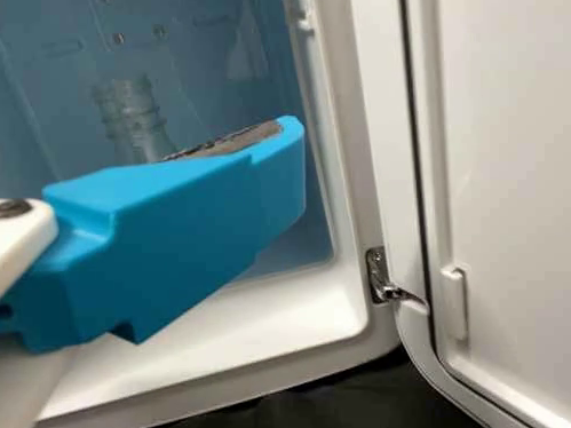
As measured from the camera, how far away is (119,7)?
378 millimetres

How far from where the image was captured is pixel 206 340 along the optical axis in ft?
0.959

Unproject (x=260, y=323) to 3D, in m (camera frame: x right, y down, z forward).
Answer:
(-0.015, 0.065, 0.295)

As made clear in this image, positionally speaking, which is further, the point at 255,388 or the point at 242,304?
the point at 242,304

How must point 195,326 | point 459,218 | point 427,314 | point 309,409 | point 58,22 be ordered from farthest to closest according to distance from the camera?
1. point 58,22
2. point 195,326
3. point 309,409
4. point 427,314
5. point 459,218

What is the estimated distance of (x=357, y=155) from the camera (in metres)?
0.228

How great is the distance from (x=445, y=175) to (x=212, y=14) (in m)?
0.262

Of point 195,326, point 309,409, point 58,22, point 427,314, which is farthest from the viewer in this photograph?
point 58,22

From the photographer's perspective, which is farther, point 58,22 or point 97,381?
point 58,22

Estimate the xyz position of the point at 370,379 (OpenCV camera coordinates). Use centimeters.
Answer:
(4.8, 9.3, 27.5)

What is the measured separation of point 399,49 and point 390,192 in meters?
0.063

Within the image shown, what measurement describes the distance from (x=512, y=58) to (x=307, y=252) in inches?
8.47

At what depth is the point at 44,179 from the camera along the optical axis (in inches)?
16.19

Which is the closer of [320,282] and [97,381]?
[97,381]

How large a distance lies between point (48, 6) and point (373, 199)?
286 mm

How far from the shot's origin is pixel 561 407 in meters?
0.183

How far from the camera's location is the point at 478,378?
213 millimetres

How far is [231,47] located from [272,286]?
0.630 feet

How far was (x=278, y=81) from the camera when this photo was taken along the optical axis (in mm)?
407

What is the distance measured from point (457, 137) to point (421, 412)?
0.475 ft

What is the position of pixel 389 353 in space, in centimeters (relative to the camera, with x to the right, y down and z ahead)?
(5.9, 7.9, 27.8)

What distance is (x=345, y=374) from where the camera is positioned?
27.8 cm

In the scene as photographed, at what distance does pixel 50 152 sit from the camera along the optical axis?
0.401 m
